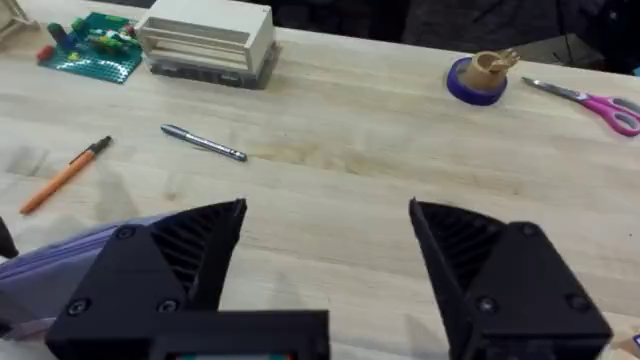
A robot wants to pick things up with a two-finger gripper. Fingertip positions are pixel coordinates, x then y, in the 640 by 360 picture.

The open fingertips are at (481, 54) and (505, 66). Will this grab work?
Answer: No

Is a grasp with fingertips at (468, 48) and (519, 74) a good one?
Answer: Yes

